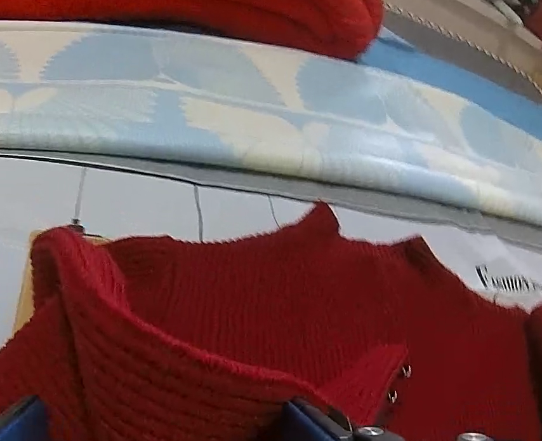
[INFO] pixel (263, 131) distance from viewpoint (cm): 47.7
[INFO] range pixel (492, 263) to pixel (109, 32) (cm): 52.2
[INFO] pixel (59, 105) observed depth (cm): 40.4
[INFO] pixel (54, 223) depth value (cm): 31.4
